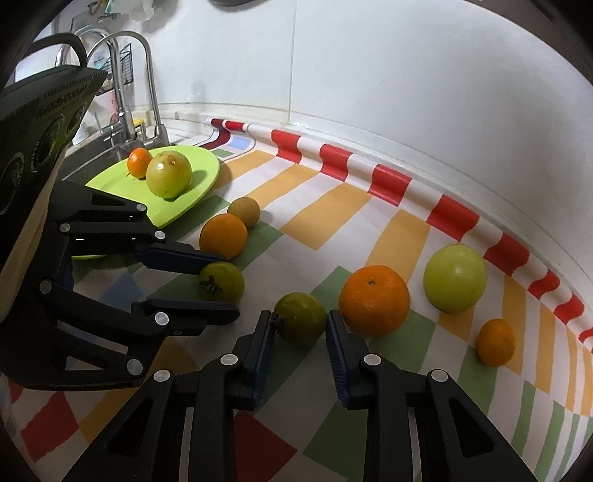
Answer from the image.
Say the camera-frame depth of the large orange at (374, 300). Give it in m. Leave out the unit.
0.112
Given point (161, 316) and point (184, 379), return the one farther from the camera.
point (161, 316)
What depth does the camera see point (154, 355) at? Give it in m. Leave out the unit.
0.078
